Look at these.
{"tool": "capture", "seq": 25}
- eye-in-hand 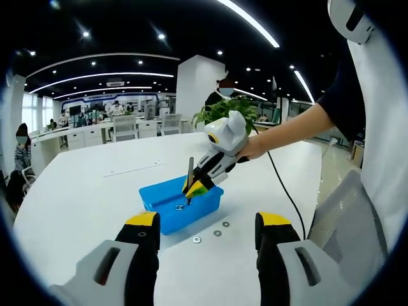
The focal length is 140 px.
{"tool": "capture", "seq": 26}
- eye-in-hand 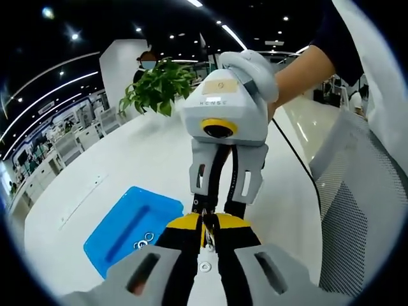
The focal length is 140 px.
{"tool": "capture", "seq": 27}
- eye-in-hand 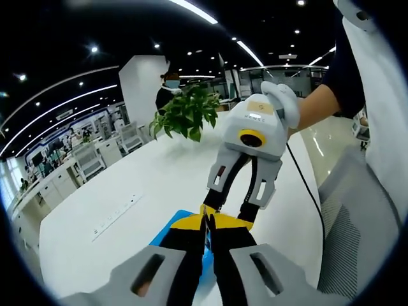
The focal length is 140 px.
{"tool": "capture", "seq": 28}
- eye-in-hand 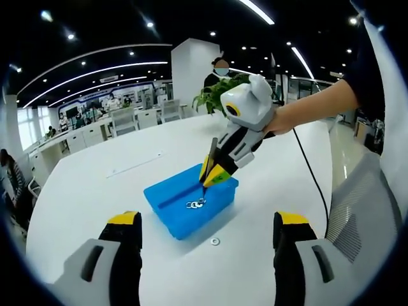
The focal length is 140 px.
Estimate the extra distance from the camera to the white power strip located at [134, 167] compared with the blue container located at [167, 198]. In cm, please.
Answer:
15 centimetres
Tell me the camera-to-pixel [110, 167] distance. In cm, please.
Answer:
44 centimetres
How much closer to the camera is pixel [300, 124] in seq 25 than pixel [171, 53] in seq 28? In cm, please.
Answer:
307 centimetres
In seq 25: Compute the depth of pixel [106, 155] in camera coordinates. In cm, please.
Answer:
60 centimetres
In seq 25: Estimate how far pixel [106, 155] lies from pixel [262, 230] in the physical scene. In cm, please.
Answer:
80 centimetres
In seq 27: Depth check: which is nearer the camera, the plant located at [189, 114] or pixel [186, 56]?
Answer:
the plant located at [189, 114]
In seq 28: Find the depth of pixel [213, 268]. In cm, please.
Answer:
15 centimetres
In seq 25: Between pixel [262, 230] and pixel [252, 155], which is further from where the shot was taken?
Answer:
pixel [252, 155]
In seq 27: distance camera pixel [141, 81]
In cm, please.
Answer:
260 centimetres
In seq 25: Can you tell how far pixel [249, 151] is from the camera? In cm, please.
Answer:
28 centimetres
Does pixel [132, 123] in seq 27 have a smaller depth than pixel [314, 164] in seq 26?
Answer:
no
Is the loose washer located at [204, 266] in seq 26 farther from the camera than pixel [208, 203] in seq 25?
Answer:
no
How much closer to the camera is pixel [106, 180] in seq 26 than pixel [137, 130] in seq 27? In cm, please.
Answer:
230 centimetres
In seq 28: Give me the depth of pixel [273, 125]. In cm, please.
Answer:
21 centimetres
